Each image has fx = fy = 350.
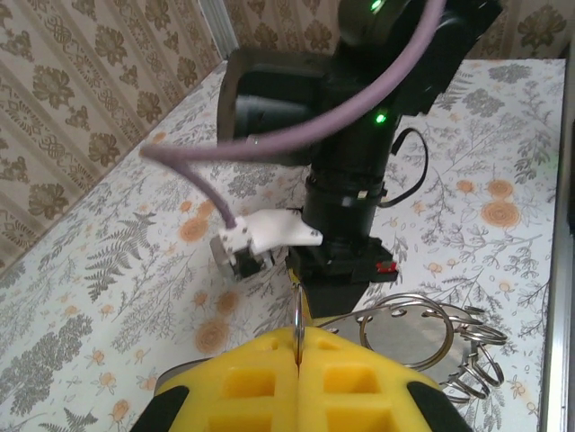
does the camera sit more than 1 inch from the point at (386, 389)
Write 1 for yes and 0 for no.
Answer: 1
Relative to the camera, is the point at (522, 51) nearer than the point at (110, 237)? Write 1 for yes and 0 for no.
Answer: 0
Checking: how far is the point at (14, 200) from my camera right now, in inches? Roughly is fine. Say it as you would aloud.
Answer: Twenty-three inches.
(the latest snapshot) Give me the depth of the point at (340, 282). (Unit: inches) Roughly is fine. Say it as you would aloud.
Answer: Eleven inches.
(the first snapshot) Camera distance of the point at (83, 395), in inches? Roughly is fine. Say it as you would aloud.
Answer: Fifteen inches.
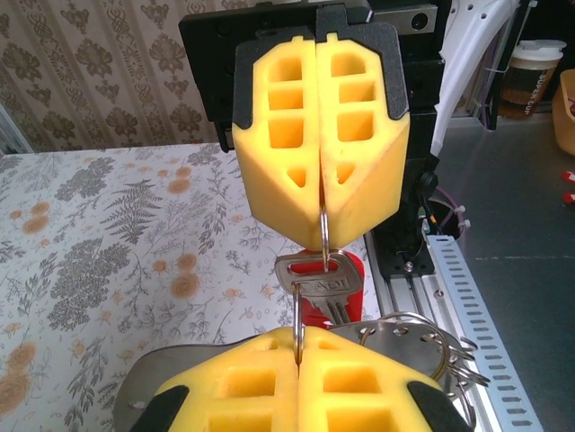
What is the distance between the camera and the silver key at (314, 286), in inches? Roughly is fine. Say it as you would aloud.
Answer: Four inches.
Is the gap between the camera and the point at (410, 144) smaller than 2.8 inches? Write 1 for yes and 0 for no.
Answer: 0
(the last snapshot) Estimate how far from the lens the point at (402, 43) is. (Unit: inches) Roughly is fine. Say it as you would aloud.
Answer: Five inches.
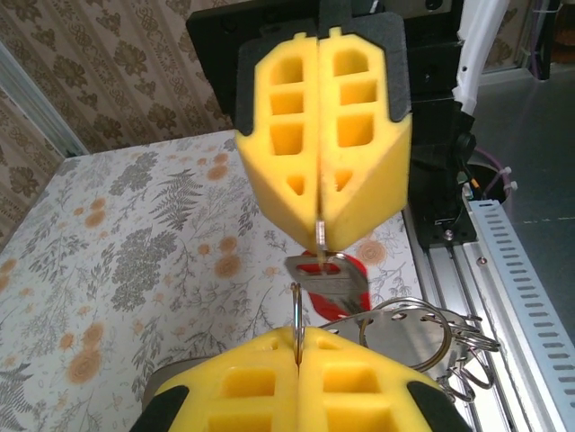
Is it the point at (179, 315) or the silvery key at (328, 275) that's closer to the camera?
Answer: The silvery key at (328, 275).
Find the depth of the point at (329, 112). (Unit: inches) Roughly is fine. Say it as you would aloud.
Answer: Four inches.
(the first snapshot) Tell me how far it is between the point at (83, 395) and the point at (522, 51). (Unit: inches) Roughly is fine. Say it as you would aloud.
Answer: Thirty-four inches.
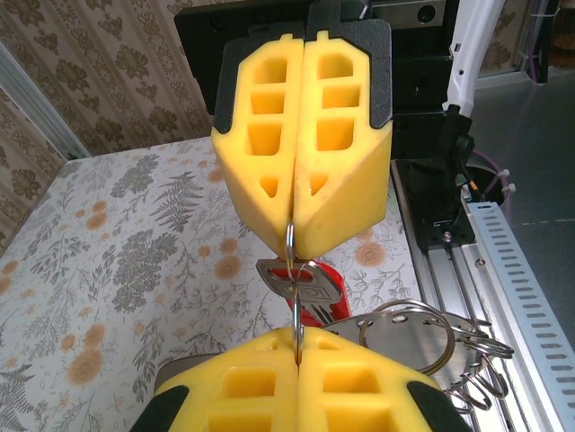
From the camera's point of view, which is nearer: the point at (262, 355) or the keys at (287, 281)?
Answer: The point at (262, 355).
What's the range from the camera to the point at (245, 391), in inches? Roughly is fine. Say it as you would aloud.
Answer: Three inches.
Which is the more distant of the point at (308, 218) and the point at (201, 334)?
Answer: The point at (201, 334).
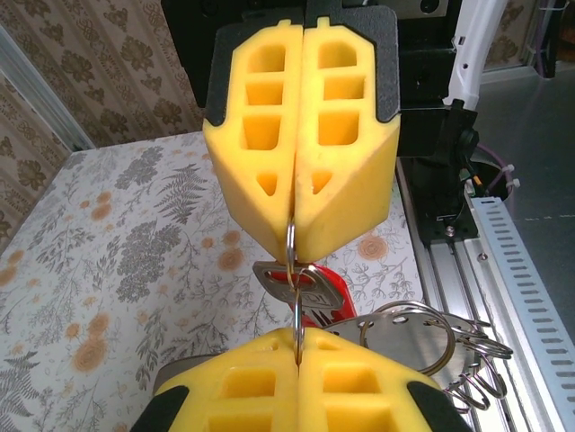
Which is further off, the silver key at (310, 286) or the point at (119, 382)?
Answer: The point at (119, 382).
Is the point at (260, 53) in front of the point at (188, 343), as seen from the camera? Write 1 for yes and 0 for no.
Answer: 1
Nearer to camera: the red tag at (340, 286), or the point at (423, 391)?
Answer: The point at (423, 391).
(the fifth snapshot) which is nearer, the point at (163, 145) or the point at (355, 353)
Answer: The point at (355, 353).
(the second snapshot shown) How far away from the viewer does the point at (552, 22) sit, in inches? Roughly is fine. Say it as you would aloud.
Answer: Twenty-six inches.
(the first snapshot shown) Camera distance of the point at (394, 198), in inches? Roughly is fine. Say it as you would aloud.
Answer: Eighteen inches.
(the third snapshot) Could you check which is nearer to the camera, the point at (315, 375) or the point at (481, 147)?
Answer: The point at (315, 375).
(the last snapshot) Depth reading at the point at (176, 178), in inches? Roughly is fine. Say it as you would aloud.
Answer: Twenty-six inches.
